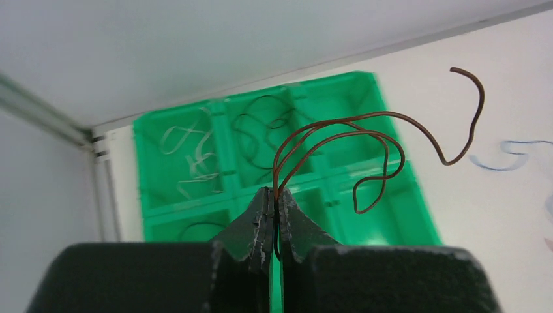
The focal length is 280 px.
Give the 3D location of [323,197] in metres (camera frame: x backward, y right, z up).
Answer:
(-0.365, 0.056, -0.048)

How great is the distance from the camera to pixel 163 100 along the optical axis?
1.599ft

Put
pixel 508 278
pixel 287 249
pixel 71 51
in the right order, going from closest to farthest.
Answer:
pixel 287 249, pixel 71 51, pixel 508 278

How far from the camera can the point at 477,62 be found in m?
0.536

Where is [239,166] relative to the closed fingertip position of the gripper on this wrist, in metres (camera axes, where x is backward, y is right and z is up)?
(-0.301, -0.062, 0.009)

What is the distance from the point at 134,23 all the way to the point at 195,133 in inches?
7.07

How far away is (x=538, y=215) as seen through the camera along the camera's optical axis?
444 millimetres

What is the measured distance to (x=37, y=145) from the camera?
0.403 meters

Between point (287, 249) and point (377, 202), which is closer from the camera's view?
point (287, 249)

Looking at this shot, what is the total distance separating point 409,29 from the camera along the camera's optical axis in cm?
51.9

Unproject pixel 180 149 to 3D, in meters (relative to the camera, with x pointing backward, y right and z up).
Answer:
(-0.457, -0.161, 0.019)

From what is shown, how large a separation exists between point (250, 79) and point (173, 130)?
16.2cm

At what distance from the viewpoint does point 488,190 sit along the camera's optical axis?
457 mm

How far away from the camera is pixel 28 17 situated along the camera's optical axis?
0.290m

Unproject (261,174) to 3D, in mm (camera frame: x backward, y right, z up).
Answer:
(-451, -28, -22)

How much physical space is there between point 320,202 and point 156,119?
0.912 feet

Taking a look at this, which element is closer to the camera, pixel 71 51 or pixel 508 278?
pixel 71 51

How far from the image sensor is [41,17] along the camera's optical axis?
0.293 meters

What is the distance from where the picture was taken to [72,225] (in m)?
0.429

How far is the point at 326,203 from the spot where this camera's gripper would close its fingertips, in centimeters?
22.5

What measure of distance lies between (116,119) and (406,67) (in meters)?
0.541

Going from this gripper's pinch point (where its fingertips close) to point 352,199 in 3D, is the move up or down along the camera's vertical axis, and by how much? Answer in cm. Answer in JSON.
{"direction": "down", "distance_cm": 4.3}

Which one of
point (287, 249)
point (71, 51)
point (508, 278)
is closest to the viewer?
point (287, 249)

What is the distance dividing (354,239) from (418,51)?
0.387m

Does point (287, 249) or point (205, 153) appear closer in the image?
point (287, 249)

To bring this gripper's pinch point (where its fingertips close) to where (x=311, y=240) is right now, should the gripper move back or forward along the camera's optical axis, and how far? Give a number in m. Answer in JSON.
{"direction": "back", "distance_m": 0.072}

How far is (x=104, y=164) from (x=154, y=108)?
0.126 meters
